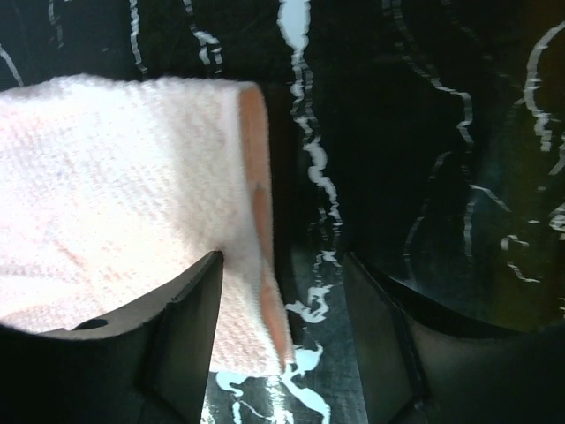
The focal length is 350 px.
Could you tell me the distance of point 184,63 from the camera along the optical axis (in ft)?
0.47

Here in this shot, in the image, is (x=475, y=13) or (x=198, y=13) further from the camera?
(x=198, y=13)

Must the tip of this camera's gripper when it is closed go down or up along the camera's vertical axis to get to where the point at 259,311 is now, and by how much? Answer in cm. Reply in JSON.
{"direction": "down", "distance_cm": 2.4}

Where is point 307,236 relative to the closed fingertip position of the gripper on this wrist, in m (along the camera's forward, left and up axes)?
(0.005, -0.011, 0.010)

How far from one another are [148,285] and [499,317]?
6.19 inches

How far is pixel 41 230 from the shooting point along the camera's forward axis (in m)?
0.17

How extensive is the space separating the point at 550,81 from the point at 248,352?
0.16m

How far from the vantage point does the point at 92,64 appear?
0.15 m

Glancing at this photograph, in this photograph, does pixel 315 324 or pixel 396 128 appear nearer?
pixel 396 128

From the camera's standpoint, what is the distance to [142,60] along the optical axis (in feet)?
0.48

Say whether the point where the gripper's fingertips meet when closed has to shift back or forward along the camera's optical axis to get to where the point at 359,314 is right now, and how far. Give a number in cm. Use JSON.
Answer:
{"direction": "back", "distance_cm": 3.0}

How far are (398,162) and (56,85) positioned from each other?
0.14 metres

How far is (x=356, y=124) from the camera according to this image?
13.3 centimetres

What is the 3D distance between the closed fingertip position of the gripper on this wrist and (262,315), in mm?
29

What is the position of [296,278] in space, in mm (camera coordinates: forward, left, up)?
(162, -5, -29)

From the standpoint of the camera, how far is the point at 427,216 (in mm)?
138

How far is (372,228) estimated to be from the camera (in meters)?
0.14

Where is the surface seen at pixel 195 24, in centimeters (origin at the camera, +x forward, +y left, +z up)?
(13.5, 3.6, 7.6)

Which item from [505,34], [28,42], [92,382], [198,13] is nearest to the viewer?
[92,382]

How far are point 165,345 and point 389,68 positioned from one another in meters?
0.12

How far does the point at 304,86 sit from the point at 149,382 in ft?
0.36

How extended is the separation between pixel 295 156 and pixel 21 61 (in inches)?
5.40

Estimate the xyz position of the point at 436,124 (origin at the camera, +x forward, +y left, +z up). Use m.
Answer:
(0.126, -0.055, 0.034)

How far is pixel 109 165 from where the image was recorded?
147 mm

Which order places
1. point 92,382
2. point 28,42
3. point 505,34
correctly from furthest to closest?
point 28,42
point 505,34
point 92,382

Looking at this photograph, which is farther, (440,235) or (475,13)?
(440,235)

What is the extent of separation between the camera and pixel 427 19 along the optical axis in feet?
0.38
